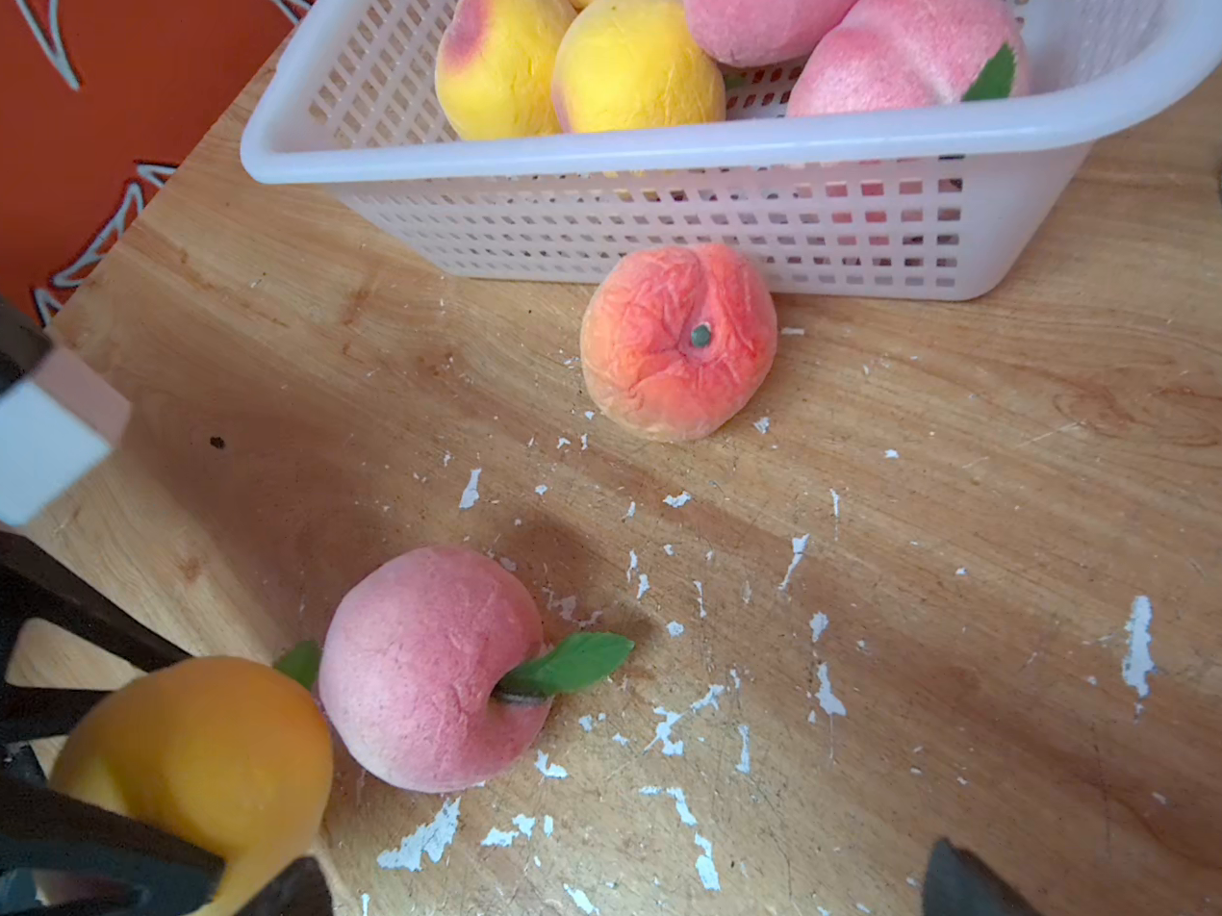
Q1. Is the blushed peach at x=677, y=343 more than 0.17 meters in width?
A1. No.

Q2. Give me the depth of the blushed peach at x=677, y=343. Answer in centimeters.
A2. Approx. 21.9 centimeters.

